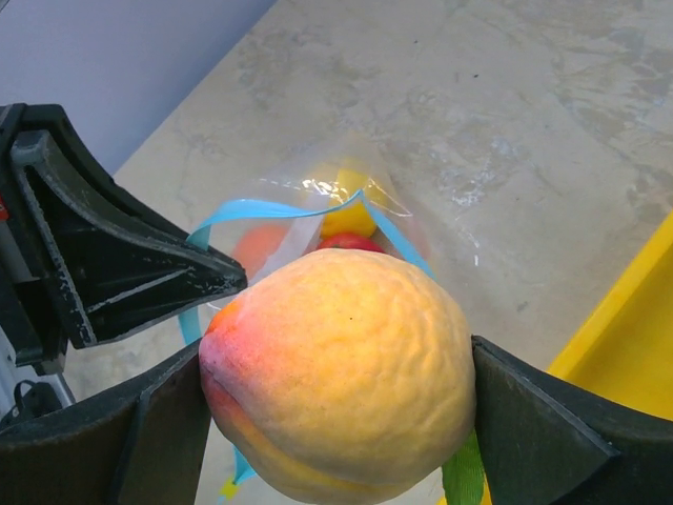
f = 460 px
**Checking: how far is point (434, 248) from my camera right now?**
~40.1 centimetres

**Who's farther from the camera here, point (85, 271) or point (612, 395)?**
Point (612, 395)

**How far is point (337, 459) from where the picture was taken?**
~10.7 centimetres

